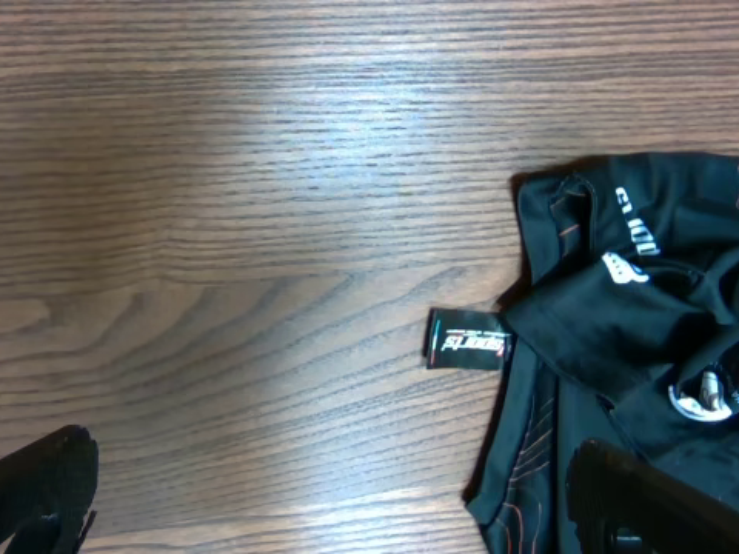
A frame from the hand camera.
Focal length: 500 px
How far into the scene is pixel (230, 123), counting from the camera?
I'd estimate 20.4 cm.
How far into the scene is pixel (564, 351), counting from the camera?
I'd estimate 25.2 cm.
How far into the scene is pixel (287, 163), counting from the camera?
I'd estimate 21.3 cm.
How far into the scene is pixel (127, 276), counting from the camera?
I'd estimate 20.9 cm.
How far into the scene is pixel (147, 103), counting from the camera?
I'd estimate 19.5 cm.
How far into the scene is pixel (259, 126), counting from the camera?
I'd estimate 20.7 cm.
